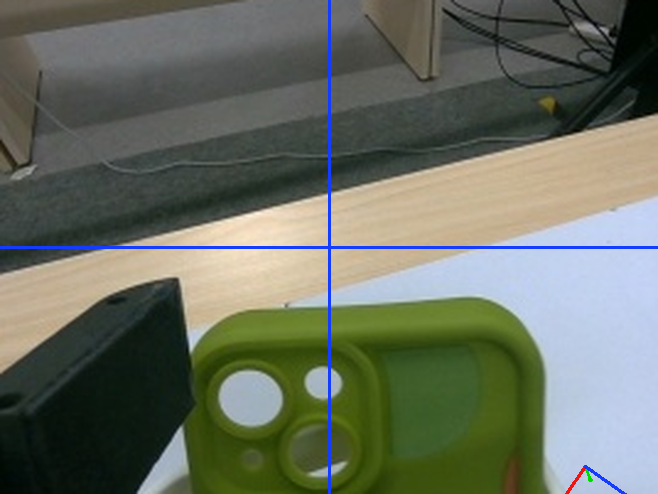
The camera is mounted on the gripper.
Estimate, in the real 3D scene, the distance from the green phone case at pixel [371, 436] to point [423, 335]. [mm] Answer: 24
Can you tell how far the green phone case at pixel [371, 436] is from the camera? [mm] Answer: 110
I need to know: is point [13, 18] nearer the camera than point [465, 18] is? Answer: Yep.
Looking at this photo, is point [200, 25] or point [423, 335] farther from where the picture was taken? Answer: point [200, 25]
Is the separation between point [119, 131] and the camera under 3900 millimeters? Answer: Yep.
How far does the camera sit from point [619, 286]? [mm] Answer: 263
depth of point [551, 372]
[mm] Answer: 233
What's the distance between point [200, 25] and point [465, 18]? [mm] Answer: 980
